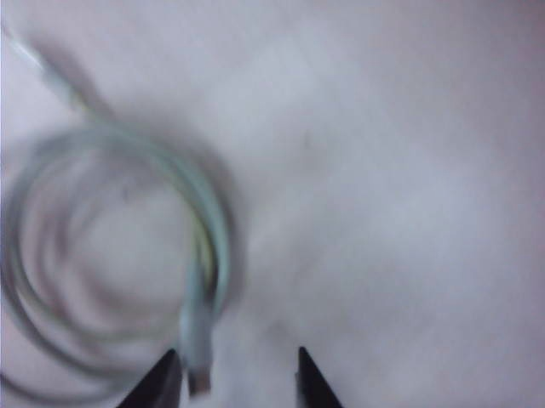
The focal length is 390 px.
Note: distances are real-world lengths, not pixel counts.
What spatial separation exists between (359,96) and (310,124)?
0.02m

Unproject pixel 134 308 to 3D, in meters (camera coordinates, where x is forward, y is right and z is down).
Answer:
(0.130, -0.048, 0.035)

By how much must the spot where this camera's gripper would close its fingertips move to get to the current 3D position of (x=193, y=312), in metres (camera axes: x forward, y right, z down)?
(0.021, -0.016, -0.004)

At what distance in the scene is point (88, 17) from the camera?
0.13 m

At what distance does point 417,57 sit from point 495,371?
0.10m

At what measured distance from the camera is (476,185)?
11.3cm

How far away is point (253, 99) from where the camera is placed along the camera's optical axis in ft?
0.40

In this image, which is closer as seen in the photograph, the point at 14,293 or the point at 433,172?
the point at 433,172

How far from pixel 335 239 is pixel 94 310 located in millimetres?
84

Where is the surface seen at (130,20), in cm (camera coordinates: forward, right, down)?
(12.6, -4.7, -5.9)

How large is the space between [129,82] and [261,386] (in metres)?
0.11

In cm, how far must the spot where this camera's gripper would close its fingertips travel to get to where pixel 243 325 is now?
2.9

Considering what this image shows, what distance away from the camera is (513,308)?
113mm

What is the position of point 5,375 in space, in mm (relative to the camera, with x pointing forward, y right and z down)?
(138, -98, 62)

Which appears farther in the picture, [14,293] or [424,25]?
[14,293]

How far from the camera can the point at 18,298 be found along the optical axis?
0.14m

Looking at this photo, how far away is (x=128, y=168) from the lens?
128mm

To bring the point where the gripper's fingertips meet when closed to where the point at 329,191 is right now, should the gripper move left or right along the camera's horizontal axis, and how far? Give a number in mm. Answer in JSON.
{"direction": "right", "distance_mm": 25}

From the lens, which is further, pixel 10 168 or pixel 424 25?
pixel 10 168

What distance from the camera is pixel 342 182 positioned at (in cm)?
11.8

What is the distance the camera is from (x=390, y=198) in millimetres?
117

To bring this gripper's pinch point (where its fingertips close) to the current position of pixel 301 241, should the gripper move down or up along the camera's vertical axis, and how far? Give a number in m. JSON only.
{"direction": "up", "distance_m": 0.025}

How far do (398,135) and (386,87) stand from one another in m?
0.01

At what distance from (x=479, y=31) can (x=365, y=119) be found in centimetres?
4.0

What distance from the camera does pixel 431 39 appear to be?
0.372ft
